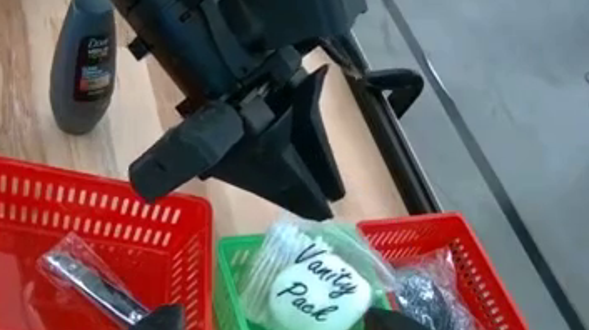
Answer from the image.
Which side of the image, right or left, is nearer to the red basket located at (27, 204)?
A: right
B: left
Answer:
B
Suppose the image is mirrored so that its top and bottom trade places. Is the small dark grey bottle located at (82, 64) then on the right or left side?
A: left
B: right
Answer:
A
